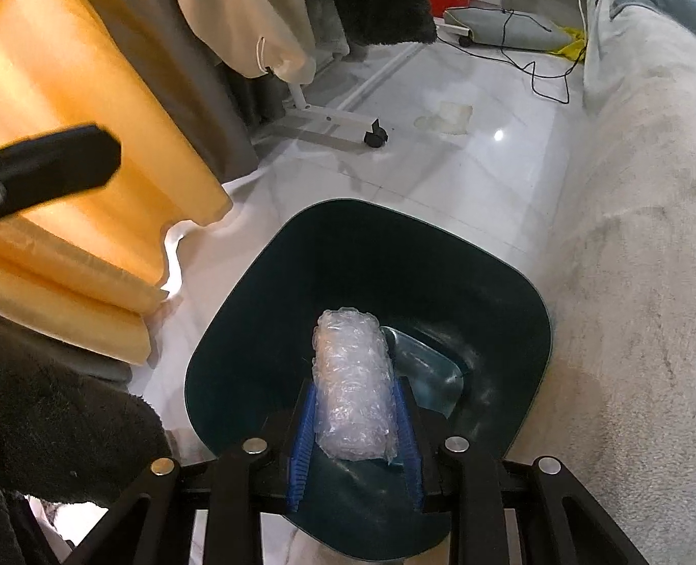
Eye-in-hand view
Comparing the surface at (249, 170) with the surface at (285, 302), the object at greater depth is the surface at (249, 170).
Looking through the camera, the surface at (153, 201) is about 22 in away.
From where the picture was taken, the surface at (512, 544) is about 3 in away.
